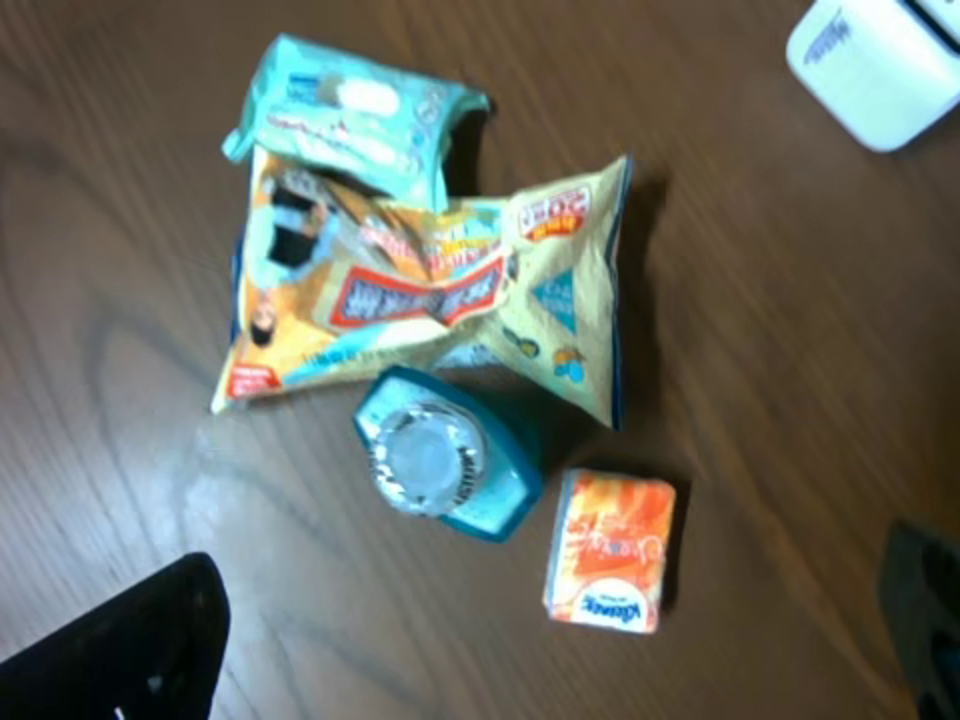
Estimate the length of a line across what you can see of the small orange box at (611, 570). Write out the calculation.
Real size ≈ 7.4 cm
Edge pixels: (604, 629), (625, 474)
Size in the image = √((625 - 604)² + (629 - 474)²) = 156 px
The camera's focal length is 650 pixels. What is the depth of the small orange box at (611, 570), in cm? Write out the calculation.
Depth = focal length · real size / size in the image = 650 · 7.4 / 156 = 30.8 cm
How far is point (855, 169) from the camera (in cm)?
37.0
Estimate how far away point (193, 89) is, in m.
0.365
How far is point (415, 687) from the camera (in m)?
0.330
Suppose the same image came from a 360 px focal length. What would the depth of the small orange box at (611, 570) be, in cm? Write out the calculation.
Depth = focal length · real size / size in the image = 360 · 7.4 / 156 = 17.1 cm
